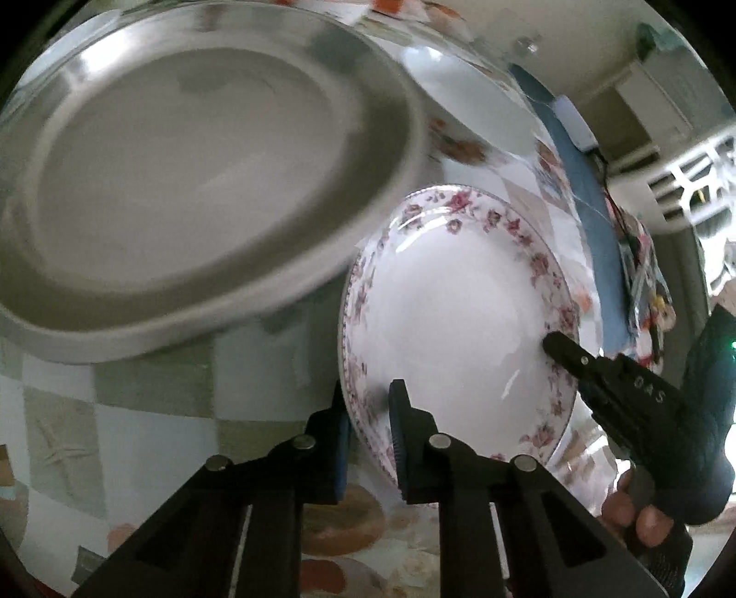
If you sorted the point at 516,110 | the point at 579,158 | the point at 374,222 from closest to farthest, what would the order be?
the point at 374,222 → the point at 516,110 → the point at 579,158

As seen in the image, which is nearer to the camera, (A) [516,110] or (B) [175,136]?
(B) [175,136]

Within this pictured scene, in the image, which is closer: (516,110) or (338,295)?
(338,295)

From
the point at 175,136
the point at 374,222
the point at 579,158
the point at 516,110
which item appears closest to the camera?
the point at 374,222

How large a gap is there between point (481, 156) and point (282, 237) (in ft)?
0.412

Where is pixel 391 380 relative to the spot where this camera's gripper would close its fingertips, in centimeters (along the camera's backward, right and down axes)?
(-0.1, 1.2, -0.4)

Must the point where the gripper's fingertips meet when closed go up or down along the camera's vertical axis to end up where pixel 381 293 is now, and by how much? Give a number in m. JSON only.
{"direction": "up", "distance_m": 0.046}

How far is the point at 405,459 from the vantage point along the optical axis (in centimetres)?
7.5

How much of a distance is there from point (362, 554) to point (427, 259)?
6.56 inches

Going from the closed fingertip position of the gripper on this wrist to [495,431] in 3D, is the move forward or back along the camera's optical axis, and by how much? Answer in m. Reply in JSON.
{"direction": "forward", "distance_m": 0.020}

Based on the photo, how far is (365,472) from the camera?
12.3 cm

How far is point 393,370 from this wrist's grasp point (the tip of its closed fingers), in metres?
0.016

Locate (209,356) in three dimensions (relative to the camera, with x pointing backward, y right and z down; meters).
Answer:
(-0.110, -0.069, 0.018)

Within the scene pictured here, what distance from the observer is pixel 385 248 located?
0.437ft

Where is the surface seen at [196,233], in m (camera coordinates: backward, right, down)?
(-0.104, -0.075, -0.036)

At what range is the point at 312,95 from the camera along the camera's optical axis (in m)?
0.135

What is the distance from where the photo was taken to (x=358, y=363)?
12.0 cm

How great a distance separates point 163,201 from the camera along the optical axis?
0.105 m

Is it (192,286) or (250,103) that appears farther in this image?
(250,103)

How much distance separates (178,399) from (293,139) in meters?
0.147

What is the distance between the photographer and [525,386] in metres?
0.166

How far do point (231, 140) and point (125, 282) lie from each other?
0.098m

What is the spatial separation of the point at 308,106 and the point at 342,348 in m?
0.147

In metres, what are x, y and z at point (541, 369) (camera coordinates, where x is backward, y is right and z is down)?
(-0.171, 0.124, 0.038)

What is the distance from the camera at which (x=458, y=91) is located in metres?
0.165

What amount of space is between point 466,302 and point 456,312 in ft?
0.035

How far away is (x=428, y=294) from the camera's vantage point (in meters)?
0.149
